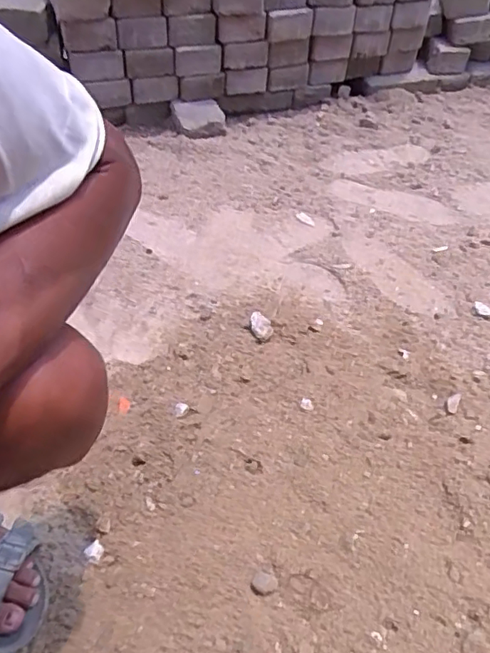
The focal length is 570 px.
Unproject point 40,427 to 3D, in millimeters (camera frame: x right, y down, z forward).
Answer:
(-120, 59, 341)

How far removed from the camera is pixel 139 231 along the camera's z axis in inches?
42.16

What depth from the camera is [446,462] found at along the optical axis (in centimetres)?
74.9

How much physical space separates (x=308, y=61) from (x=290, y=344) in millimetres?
784

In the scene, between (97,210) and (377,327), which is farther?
(377,327)

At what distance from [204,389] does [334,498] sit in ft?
0.738

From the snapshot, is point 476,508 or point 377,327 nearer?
point 476,508

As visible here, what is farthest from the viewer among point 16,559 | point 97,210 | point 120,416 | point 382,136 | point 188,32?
point 382,136

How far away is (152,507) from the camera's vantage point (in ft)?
2.267

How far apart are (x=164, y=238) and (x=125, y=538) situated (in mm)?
568

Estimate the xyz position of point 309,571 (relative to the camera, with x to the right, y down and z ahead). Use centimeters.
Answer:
(7.4, 28.1, 65.2)

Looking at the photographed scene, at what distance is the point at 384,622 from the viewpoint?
0.615m

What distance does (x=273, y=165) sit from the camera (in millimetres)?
1227

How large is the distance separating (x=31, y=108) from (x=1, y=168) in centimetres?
3.3

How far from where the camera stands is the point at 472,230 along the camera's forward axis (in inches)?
43.22

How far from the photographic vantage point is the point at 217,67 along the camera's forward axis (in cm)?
124.2

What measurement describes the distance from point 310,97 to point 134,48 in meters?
0.426

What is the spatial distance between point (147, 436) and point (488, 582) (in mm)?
441

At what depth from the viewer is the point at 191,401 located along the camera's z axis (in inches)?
29.92

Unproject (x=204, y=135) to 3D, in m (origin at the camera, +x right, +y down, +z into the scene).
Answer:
(-0.089, -0.419, 1.255)

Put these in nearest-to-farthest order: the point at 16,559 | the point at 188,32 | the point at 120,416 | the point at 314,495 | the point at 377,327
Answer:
the point at 16,559, the point at 314,495, the point at 120,416, the point at 377,327, the point at 188,32

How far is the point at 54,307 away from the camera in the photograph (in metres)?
0.321

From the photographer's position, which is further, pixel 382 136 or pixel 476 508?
pixel 382 136
